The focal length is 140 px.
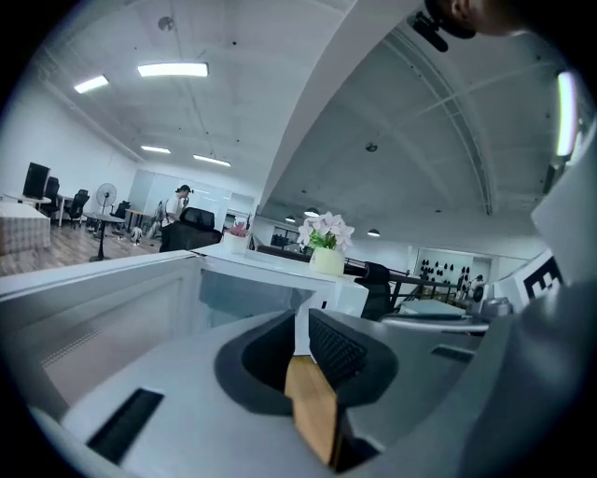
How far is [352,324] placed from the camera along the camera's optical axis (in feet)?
0.239

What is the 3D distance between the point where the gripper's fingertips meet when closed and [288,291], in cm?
48.0

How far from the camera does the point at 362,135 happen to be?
1.826 m

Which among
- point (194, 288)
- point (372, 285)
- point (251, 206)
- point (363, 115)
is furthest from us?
point (251, 206)

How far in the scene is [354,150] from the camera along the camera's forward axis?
2.176m

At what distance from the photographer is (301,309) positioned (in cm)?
40.0

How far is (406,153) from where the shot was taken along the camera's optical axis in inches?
72.06

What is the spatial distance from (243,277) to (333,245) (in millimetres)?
260

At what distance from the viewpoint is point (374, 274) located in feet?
3.186

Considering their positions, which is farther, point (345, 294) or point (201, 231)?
point (201, 231)

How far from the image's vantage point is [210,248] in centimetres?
32.5

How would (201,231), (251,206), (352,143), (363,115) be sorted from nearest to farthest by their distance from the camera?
1. (201,231)
2. (363,115)
3. (352,143)
4. (251,206)

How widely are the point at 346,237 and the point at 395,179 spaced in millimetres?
3145

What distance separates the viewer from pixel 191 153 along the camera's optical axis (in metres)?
3.186

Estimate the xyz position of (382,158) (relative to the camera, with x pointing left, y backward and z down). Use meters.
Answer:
(-1.515, -2.119, -1.472)

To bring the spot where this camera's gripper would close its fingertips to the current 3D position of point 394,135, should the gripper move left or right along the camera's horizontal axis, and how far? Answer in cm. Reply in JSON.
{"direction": "right", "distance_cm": 144.0}

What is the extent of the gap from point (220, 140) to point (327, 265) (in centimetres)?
395.9

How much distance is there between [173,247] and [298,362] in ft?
4.566

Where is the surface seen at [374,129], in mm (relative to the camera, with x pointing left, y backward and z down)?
(-1130, -1641, -1655)

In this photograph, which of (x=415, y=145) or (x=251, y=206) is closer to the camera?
(x=415, y=145)

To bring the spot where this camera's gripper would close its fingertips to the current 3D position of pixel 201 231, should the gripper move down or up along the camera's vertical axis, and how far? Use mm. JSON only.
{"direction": "up", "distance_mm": 133}

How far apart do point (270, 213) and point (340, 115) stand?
4.196 metres

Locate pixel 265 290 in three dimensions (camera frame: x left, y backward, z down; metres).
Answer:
(0.137, -0.542, 0.208)

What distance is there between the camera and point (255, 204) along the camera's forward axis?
15.081 ft

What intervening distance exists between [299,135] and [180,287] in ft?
5.052

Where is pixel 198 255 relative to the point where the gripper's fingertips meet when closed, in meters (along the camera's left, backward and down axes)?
(0.213, -0.139, -0.021)

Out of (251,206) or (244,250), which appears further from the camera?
(251,206)
